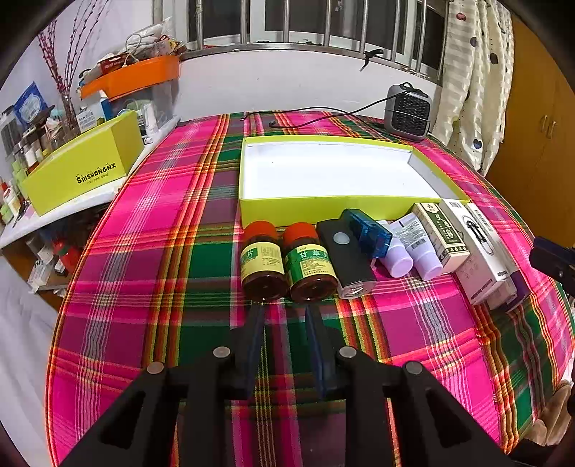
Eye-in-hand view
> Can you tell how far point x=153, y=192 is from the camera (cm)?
25.1 cm.
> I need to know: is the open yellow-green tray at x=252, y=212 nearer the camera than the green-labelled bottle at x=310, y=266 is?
No.
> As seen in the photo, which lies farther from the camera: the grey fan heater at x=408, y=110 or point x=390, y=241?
The grey fan heater at x=408, y=110.
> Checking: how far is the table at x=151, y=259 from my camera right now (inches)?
7.1 in.
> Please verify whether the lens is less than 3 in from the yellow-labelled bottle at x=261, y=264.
No.
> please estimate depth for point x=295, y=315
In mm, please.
151 mm.
